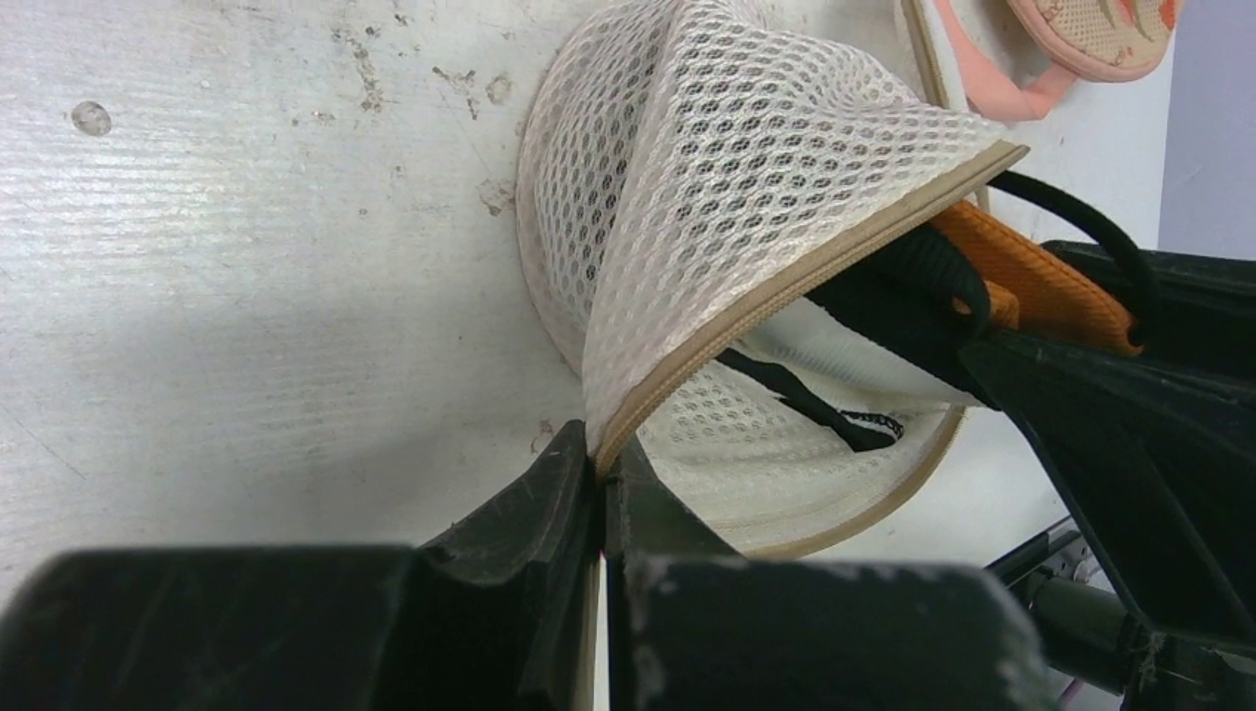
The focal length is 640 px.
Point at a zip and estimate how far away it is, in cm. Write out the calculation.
Position in the image: (996, 159)
Edge pixels: (601, 441), (961, 166)
Span in pixels = √((961 − 601)² + (441 − 166)²) = 453 px
Actual span ≈ 8.3 cm
Depth = focal length × actual span ÷ span in pixels = 640 × 8.3 ÷ 453 = 11.7 cm
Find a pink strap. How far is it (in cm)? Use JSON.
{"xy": [1004, 102], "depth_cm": 35.0}
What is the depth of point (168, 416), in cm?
15.2
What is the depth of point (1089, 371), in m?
0.13
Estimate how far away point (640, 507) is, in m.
0.09
